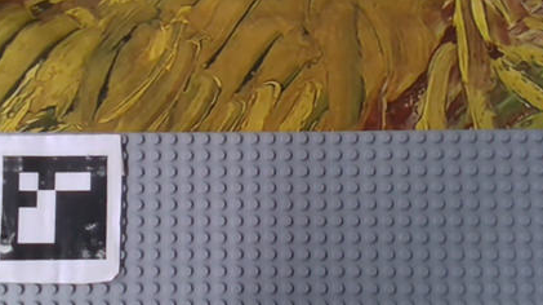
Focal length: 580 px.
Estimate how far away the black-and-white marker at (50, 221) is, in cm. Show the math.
Actual size ≈ 7.0 cm
Edge pixels: (50, 135), (50, 282)
Size in pixels = 282 − 135 = 147 px
Distance = focal length × actual size / size in pixels = 580 × 7.0 / 147 = 27.6 cm
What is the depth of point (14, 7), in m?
0.29
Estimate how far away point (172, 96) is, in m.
0.29
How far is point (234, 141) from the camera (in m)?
0.28
